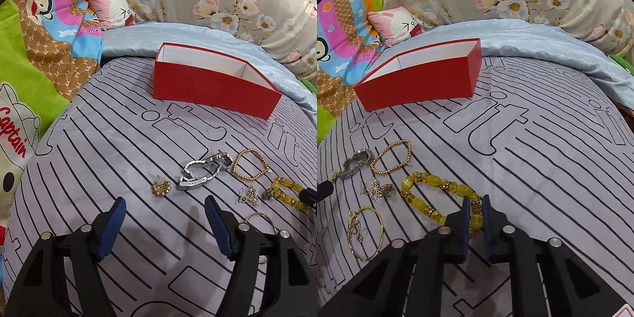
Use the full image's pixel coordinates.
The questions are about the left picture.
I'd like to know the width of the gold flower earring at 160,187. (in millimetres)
Looks like 19 millimetres.
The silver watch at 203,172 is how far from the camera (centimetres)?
16.3 centimetres or so.
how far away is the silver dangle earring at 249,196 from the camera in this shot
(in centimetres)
I'd say 14.9 centimetres.
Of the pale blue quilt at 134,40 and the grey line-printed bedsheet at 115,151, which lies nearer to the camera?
The grey line-printed bedsheet, by the look of it.
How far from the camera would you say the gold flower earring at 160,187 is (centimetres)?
It's 14.4 centimetres away.
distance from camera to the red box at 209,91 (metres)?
Somewhere near 0.212 metres.
